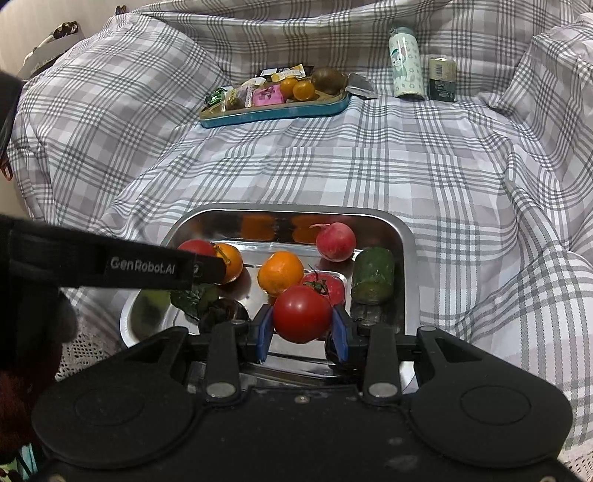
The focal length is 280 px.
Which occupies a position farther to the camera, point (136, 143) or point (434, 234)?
point (136, 143)

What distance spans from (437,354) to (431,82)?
1.828ft

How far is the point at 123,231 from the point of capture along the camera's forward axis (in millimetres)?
296

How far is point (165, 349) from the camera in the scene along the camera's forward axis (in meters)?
0.070

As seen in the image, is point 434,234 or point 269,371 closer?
point 269,371

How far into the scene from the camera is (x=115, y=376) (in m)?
0.052

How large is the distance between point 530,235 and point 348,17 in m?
0.528

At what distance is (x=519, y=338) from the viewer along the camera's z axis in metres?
0.123

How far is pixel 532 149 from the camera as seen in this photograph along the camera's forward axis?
30.8 cm

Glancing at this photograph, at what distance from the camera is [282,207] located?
280mm

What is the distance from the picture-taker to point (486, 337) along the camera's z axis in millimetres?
155

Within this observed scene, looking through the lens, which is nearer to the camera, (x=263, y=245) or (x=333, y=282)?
(x=333, y=282)

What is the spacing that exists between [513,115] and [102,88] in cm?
80.0

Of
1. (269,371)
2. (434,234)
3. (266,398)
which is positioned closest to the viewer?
(266,398)

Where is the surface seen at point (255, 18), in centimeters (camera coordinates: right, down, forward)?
(-11.2, -53.1, 48.0)

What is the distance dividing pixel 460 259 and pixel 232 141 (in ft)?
1.252

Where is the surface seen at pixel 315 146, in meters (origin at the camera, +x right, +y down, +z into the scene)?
(0.016, -0.140, 0.376)

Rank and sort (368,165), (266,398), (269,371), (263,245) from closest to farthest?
1. (266,398)
2. (269,371)
3. (263,245)
4. (368,165)

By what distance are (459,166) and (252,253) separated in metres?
0.273

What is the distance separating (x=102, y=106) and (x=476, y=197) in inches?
24.41

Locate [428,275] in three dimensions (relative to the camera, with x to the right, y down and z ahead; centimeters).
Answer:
(11.1, 2.7, 23.0)

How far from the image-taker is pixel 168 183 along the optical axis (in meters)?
0.368

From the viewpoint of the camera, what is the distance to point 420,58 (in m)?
0.438
